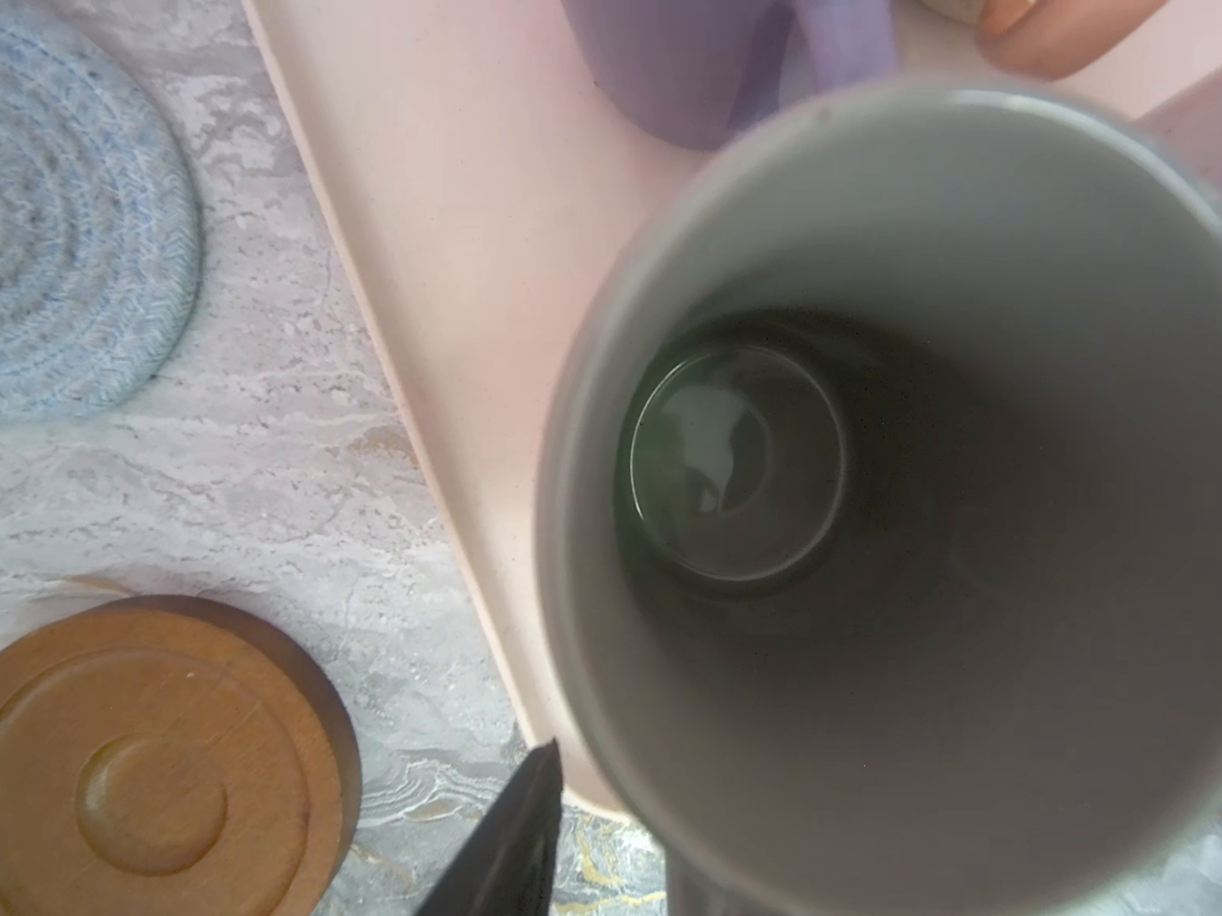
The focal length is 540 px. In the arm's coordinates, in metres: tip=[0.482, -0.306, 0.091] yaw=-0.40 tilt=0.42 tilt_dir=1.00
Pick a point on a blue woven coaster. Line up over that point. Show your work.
Blue woven coaster: at (58, 186)
Where the gripper would land: (655, 627)
Offset right in the picture ≈ -0.159 m
Offset up in the picture ≈ 0.119 m
Picture right, in the arm's axes = (cos(yaw), sin(yaw)) = (cos(-0.40), sin(-0.40)) = (0.921, -0.389)
Picture up, in the arm's axes = (-sin(yaw), cos(yaw)) = (0.389, 0.921)
Move = offset right × picture right + offset up × picture up = -0.159 × (0.921, -0.389) + 0.119 × (0.389, 0.921) = (-0.100, 0.171) m
Goal = tip + move = (0.482, -0.306) + (-0.100, 0.171) = (0.382, -0.135) m
Length of the move = √((-0.100)² + 0.171²) = 0.198 m
Lined up already (within 0.02 m)? 0.198 ≥ 0.02, so no
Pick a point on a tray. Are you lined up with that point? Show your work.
Tray: at (486, 180)
Where the gripper would land: (655, 627)
Offset right in the picture ≈ -0.048 m
Offset up in the picture ≈ 0.124 m
Picture right, in the arm's axes = (cos(yaw), sin(yaw)) = (cos(-0.40), sin(-0.40)) = (0.921, -0.389)
Picture up, in the arm's axes = (-sin(yaw), cos(yaw)) = (0.389, 0.921)
Move = offset right × picture right + offset up × picture up = -0.048 × (0.921, -0.389) + 0.124 × (0.389, 0.921) = (0.004, 0.133) m
Goal = tip + move = (0.482, -0.306) + (0.004, 0.133) = (0.486, -0.173) m
Length of the move = √(0.004² + 0.133²) = 0.133 m
Lined up (within 0.02 m)? 0.133 ≥ 0.02, so no
